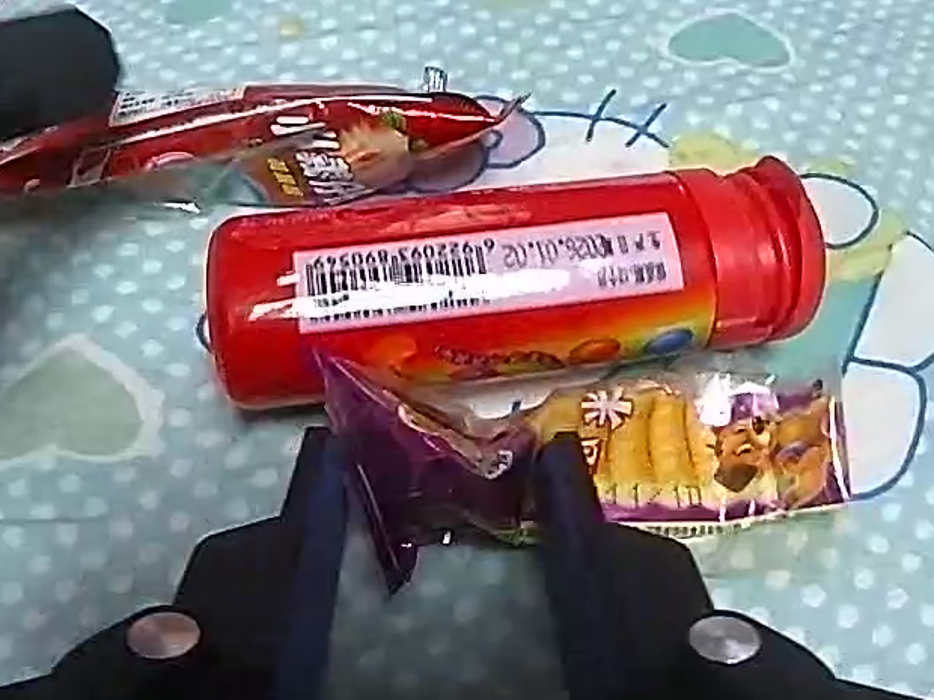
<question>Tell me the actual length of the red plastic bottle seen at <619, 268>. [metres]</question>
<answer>0.095 metres</answer>
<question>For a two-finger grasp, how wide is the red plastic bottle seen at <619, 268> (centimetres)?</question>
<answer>2.8 centimetres</answer>
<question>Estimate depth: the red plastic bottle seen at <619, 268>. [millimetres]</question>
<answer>134 millimetres</answer>
